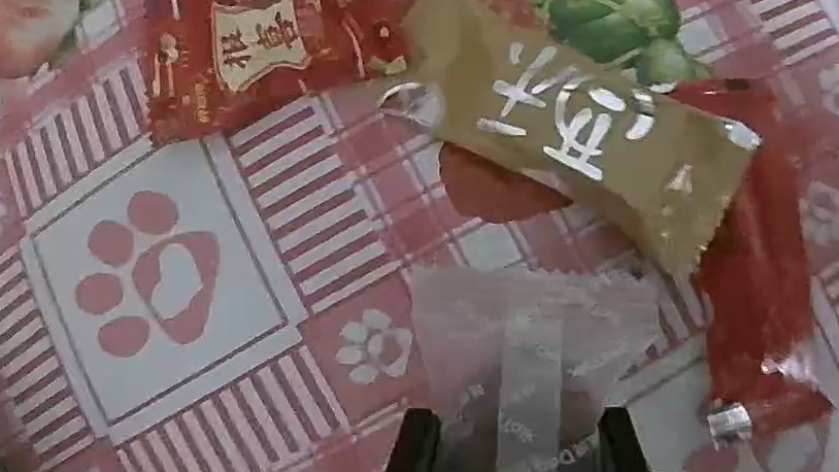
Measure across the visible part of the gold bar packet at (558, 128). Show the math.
Physical span ≈ 3.1 cm
Opposite edges: (535, 179), (591, 61)
Span in the image = √((591 - 535)² + (179 - 61)²) = 131 px
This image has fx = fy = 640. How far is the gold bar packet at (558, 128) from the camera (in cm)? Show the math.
Distance = focal length × physical span / span in the image = 640 × 3.1 / 131 = 15.1 cm
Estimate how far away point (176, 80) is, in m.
0.137
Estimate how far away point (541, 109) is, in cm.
14.3
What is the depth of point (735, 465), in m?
0.160
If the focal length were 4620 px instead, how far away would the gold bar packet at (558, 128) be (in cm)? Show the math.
Distance = focal length × physical span / span in the image = 4620 × 3.1 / 131 = 109.3 cm
